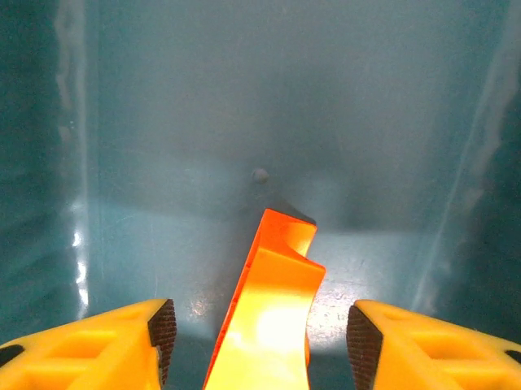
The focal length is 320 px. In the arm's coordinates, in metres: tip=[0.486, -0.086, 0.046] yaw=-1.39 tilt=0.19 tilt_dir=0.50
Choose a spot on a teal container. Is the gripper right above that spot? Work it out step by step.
Teal container: at (369, 113)
Going straight down, the gripper lands at: (260, 314)
Offset right in the picture ≈ 0.034 m
Offset up in the picture ≈ 0.056 m
Picture right, in the arm's axes = (cos(yaw), sin(yaw)) = (cos(-1.39), sin(-1.39)) = (0.180, -0.984)
Picture up, in the arm's axes = (-sin(yaw), cos(yaw)) = (0.984, 0.180)
Move = offset right * picture right + offset up * picture up = 0.034 * (0.180, -0.984) + 0.056 * (0.984, 0.180) = (0.061, -0.023) m
Target = tip + move = (0.486, -0.086) + (0.061, -0.023) = (0.547, -0.109) m
Length of the move = sqrt(0.061^2 + (-0.023)^2) = 0.065 m
Lined up (within 0.02 m)? 0.065 >= 0.02, so no
